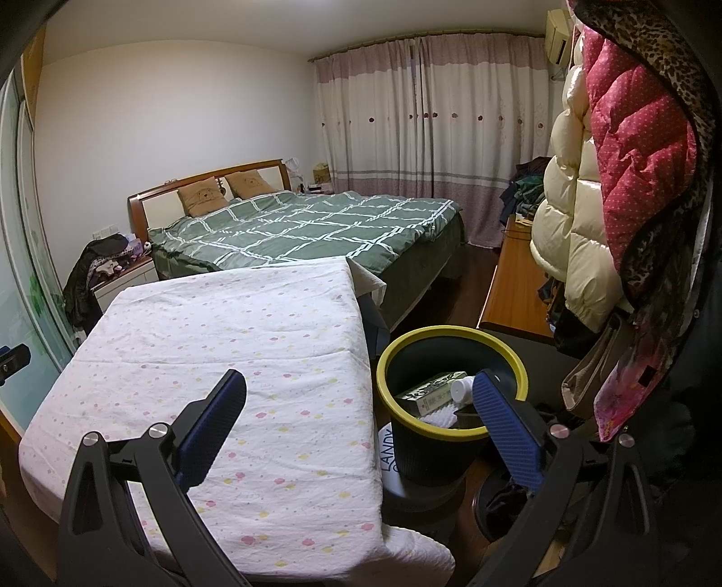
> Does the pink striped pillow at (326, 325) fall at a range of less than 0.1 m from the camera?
No pink striped pillow in view.
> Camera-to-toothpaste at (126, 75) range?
Toothpaste not visible.
> If I'm looking through this camera, how far away is the covered table at (225, 361)?
0.359 m.
